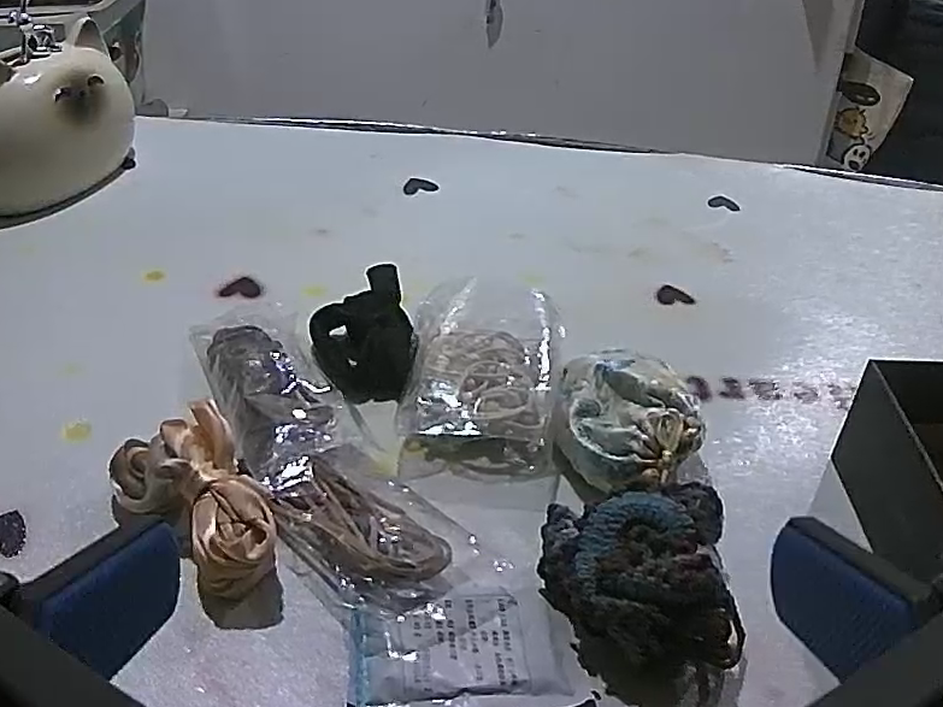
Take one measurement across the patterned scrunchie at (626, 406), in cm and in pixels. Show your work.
Physical size ≈ 7.2 cm
Edge pixels: (555, 429), (700, 412)
Apparent size = √((700 - 555)² + (429 - 412)²) = 146 px
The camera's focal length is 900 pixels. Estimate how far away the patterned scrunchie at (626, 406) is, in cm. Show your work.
Depth = focal length · physical size / apparent size = 900 · 7.2 / 146 = 44.4 cm
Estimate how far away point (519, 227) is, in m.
0.672
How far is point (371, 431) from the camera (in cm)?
46.9
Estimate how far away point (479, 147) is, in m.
0.785
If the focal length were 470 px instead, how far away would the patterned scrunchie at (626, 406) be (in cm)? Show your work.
Depth = focal length · physical size / apparent size = 470 · 7.2 / 146 = 23.2 cm
